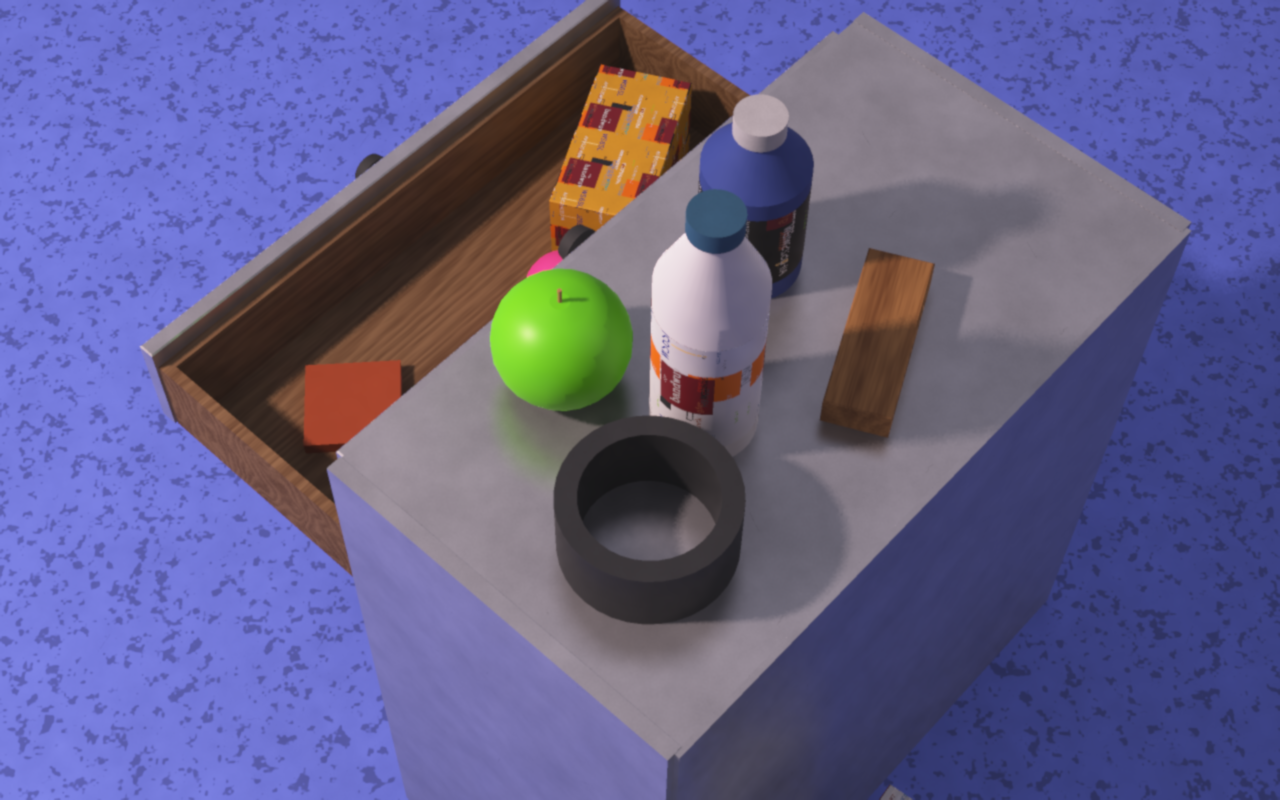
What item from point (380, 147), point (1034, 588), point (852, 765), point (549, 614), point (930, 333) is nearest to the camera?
point (549, 614)

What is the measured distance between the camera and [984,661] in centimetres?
154.2

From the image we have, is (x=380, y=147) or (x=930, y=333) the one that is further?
(x=380, y=147)

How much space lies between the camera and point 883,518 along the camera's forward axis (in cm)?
108.3

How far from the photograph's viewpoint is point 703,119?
1.460m

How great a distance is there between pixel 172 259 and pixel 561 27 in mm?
526

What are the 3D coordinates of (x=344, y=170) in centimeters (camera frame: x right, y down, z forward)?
(-27.4, -21.2, 183.6)

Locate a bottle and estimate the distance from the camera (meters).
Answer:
[711,323], 0.992 meters

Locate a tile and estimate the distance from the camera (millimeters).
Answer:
(346,400), 1332 millimeters

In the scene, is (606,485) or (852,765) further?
(852,765)

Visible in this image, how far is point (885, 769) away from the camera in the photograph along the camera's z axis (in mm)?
1488

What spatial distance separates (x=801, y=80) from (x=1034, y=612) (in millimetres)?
541

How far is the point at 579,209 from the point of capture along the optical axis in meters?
1.346

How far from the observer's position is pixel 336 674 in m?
1.558

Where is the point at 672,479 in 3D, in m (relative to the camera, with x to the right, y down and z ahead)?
(0.018, 0.044, 1.089)

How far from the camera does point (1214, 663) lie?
5.147 ft

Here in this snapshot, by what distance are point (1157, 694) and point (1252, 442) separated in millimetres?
259

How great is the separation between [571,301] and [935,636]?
0.410 meters

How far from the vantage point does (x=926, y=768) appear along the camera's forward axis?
4.983ft
